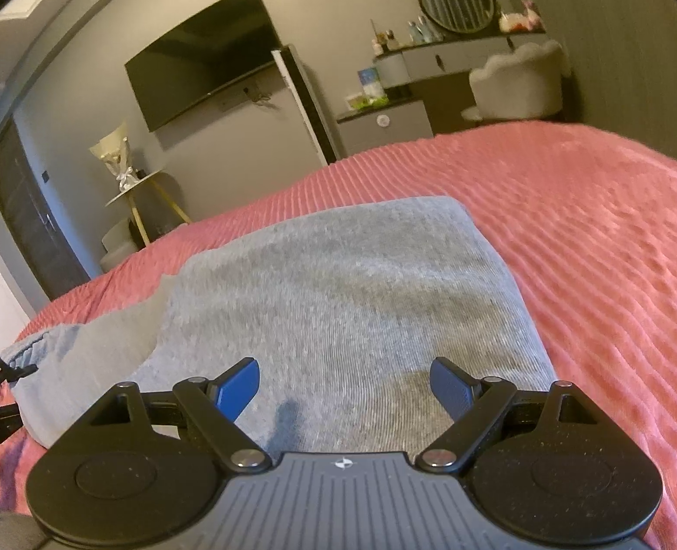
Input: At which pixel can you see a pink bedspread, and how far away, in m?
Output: x=579, y=236, 0.2m
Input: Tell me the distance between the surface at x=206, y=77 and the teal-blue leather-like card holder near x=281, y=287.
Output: not visible
